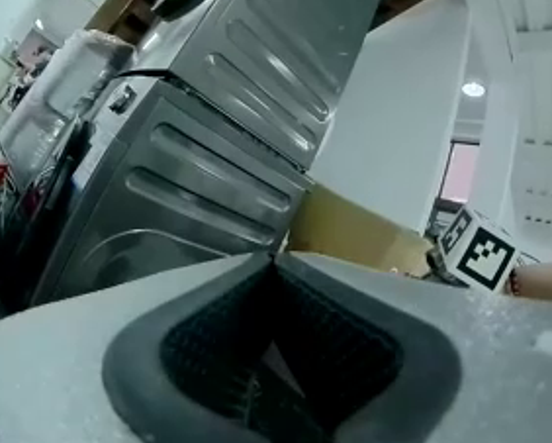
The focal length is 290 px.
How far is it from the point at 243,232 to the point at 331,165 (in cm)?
119.1

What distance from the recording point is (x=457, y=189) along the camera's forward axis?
16.476 feet

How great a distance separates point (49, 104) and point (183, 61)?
3.009 feet

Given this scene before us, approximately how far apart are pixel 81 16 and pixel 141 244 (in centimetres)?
504.9

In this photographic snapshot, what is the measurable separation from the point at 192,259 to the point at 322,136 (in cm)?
47.0

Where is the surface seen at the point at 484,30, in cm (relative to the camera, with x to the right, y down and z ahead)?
(146.5, -117.0, 147.6)

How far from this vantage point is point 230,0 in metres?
0.489

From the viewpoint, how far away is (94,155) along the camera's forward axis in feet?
1.594

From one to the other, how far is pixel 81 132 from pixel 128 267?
30.1 cm

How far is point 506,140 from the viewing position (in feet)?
6.179

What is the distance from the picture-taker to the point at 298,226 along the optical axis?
3.521 feet

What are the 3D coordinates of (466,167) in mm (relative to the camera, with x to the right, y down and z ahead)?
(3517, -777, 4934)

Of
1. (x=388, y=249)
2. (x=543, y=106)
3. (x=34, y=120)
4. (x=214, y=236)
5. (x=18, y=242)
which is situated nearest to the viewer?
(x=18, y=242)

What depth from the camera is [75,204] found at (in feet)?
1.566

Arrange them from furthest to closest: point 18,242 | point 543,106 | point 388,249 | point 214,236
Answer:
point 543,106
point 388,249
point 214,236
point 18,242

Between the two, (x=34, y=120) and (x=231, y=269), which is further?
(x=34, y=120)

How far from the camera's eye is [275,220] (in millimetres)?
793

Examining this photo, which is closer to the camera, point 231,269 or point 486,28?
point 231,269

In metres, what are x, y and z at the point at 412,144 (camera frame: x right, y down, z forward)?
(0.741, -0.381, 1.491)

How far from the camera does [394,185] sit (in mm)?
1506

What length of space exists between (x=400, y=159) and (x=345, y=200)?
72.9 centimetres

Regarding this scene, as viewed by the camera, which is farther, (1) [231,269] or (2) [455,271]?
(2) [455,271]

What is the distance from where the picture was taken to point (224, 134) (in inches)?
23.74
